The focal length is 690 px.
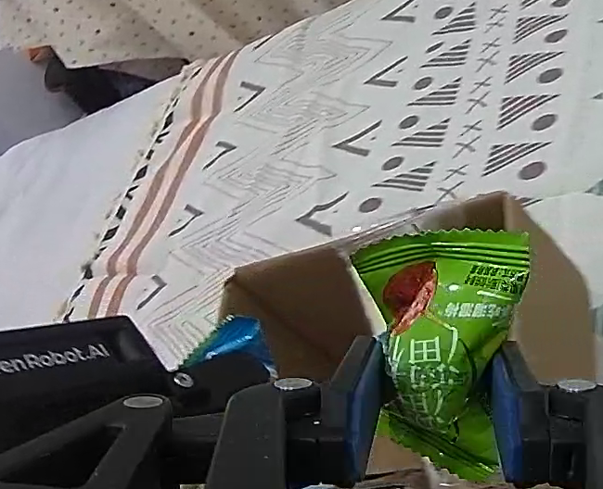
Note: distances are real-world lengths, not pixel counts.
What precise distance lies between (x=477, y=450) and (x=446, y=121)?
15.84 inches

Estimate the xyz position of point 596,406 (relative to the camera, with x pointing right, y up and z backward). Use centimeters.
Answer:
(4.0, -2.3, -8.8)

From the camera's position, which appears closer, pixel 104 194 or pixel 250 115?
pixel 250 115

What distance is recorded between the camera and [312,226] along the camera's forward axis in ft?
1.67

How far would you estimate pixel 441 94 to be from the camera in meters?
0.53

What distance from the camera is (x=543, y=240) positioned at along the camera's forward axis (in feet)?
0.88

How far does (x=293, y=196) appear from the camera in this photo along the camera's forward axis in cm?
55.4

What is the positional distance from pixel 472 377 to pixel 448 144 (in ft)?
1.24

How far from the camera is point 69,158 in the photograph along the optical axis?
993mm

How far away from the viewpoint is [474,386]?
0.402 feet

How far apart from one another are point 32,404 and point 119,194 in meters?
0.68

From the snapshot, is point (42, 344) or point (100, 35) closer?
point (42, 344)

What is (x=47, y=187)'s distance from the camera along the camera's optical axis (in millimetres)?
981

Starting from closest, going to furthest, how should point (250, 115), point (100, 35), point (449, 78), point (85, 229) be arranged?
point (449, 78)
point (250, 115)
point (85, 229)
point (100, 35)

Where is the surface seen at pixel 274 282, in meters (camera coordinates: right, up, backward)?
(-0.014, -0.019, -0.338)

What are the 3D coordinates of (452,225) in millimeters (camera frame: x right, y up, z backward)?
(61, 8, -274)

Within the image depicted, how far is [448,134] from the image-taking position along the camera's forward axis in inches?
19.17

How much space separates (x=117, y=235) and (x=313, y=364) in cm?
41.2

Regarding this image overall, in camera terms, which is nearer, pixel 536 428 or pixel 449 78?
pixel 536 428

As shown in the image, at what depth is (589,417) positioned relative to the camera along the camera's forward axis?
0.279 ft

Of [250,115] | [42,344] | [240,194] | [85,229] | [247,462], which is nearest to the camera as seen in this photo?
[247,462]

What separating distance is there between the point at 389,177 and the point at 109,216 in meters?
0.40
